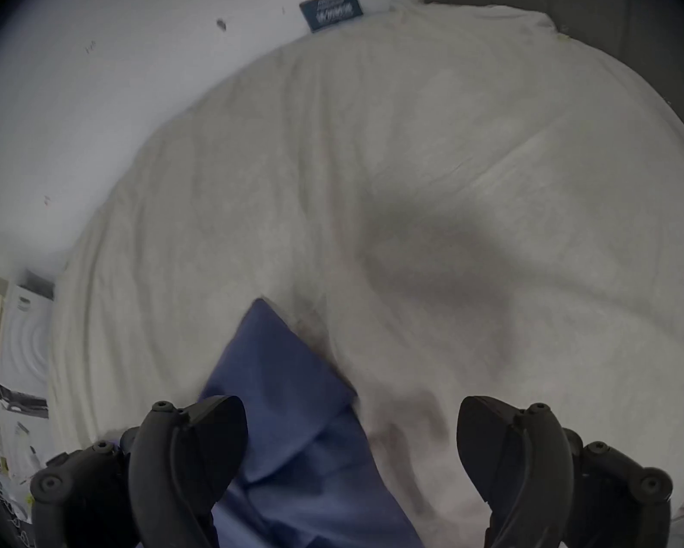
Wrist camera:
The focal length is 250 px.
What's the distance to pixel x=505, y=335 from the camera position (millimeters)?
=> 115
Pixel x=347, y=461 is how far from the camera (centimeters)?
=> 10.9
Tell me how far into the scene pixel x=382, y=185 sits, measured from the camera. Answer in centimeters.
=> 17.2
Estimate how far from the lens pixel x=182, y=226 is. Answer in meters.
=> 0.251
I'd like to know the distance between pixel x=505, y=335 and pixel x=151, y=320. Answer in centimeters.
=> 32.1
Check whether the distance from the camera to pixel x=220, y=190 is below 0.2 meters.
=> No.
